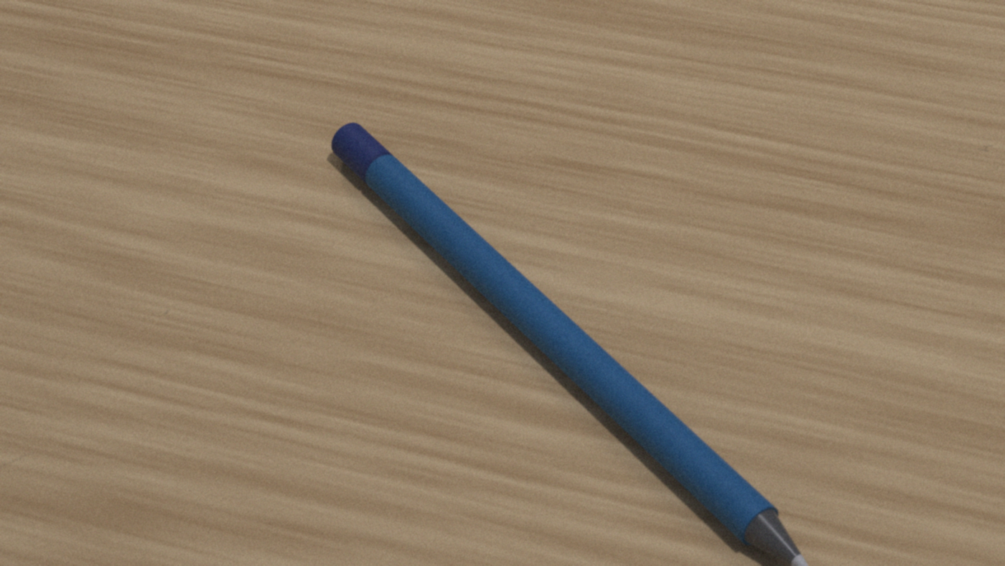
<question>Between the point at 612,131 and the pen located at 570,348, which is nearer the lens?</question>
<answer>pen located at 570,348</answer>
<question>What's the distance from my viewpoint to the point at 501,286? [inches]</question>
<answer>13.6</answer>
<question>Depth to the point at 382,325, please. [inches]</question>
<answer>13.7</answer>
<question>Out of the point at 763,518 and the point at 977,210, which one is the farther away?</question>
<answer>point at 977,210</answer>
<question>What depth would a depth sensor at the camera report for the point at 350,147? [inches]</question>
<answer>14.8</answer>
